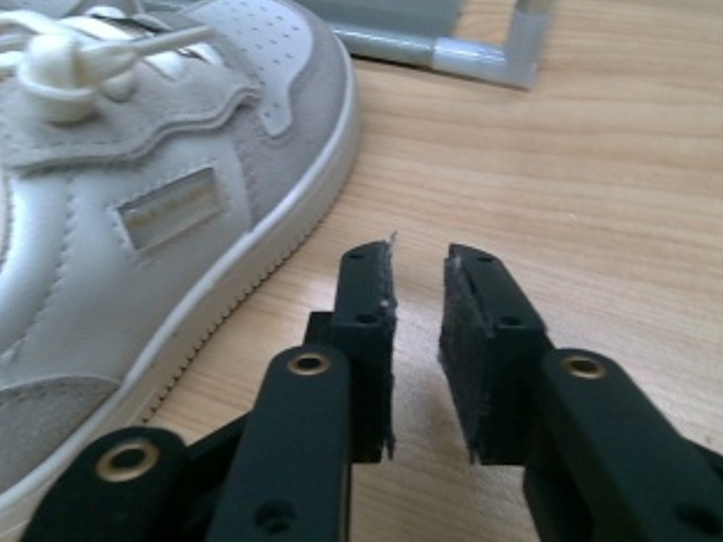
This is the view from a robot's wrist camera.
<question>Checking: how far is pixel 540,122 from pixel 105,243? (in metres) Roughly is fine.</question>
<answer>0.14</answer>
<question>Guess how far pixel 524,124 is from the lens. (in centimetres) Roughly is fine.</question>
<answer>17</answer>
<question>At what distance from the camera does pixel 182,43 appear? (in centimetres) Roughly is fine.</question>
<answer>10</answer>
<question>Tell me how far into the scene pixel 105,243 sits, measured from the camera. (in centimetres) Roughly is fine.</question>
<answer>9</answer>
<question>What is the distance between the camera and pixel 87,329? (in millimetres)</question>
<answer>90</answer>
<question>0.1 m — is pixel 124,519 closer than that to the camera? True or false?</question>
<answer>true</answer>
